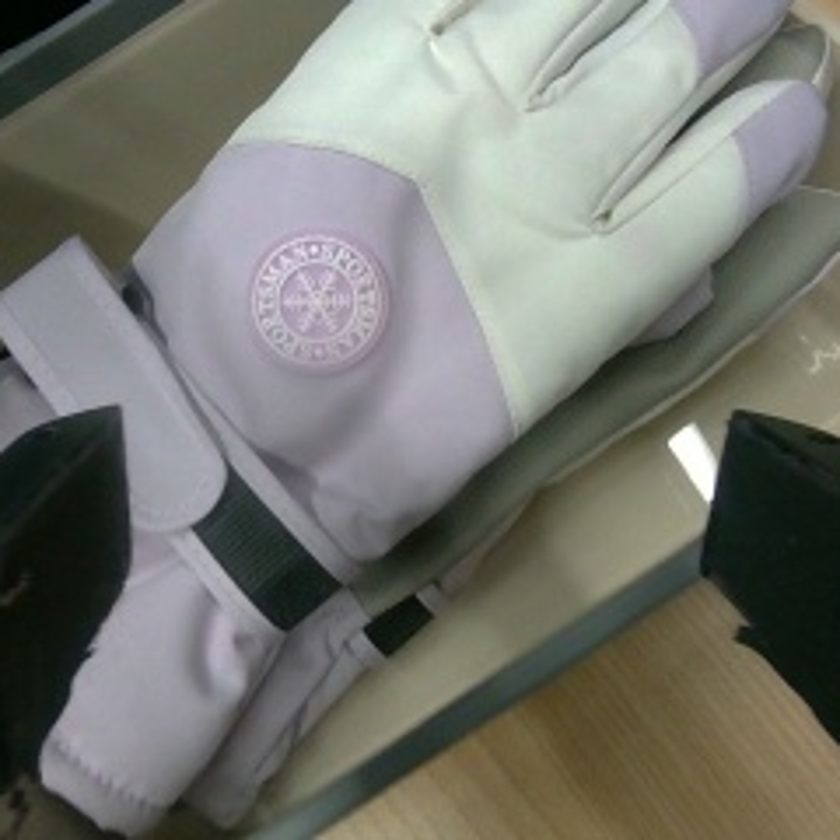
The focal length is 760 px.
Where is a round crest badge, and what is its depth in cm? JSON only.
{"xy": [320, 295], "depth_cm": 16.2}
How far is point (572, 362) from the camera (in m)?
0.160
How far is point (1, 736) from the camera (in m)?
0.066
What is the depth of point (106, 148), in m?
0.225
